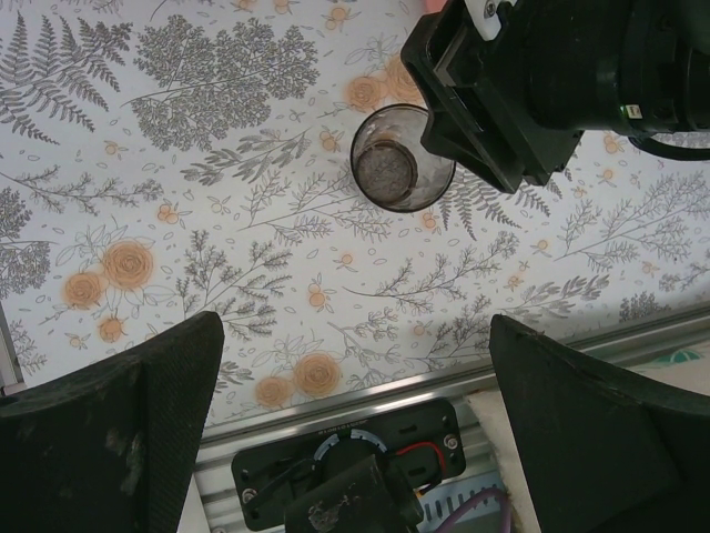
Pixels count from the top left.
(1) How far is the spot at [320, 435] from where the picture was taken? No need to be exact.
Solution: 0.38 m
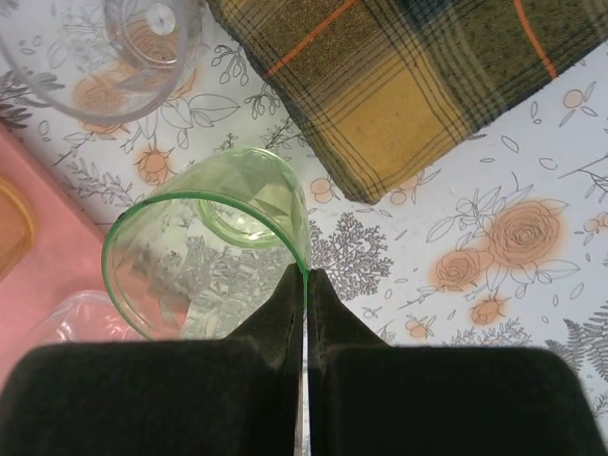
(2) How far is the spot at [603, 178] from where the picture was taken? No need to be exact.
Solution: 0.22 m
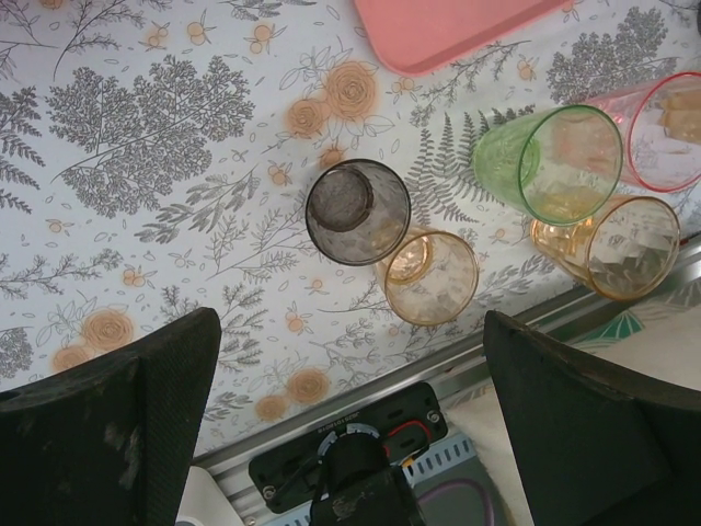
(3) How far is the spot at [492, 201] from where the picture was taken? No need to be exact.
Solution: 0.39 m
